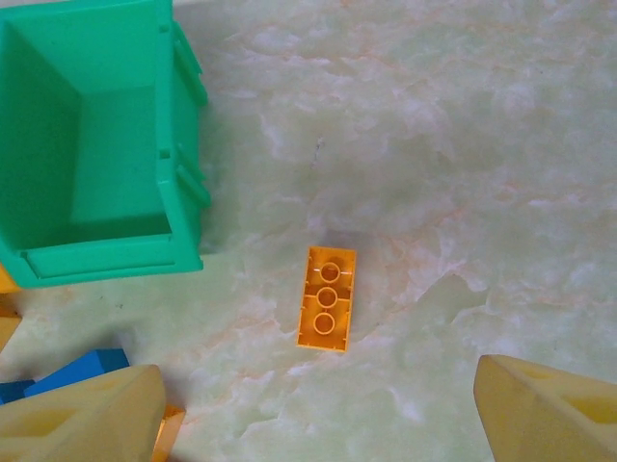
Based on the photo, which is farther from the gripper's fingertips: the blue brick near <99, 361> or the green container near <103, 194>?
The green container
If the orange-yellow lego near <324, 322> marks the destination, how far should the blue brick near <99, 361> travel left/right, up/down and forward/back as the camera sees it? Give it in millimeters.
137 millimeters right, 22 millimeters up, 10 millimeters forward
